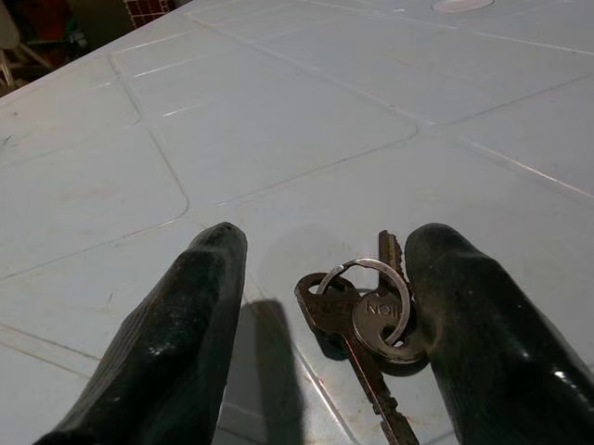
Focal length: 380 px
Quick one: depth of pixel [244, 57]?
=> 11.7 inches
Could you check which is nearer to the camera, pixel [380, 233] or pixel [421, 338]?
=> pixel [421, 338]
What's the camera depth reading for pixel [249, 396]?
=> 3.7 inches
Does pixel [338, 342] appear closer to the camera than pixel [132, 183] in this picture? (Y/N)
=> Y
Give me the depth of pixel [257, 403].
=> 3.6 inches
